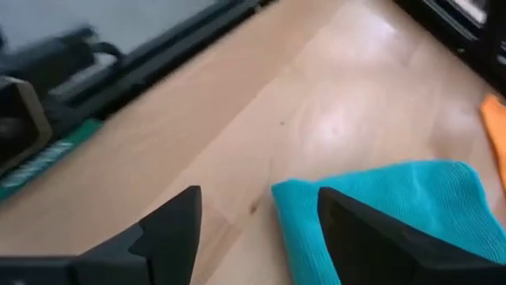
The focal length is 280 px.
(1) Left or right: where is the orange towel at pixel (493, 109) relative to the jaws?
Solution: Right.
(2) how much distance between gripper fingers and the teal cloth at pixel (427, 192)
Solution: Roughly 0.146 metres.
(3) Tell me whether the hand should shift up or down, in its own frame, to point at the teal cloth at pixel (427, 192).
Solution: Down.
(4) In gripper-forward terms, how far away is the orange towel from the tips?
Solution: Roughly 0.212 metres.
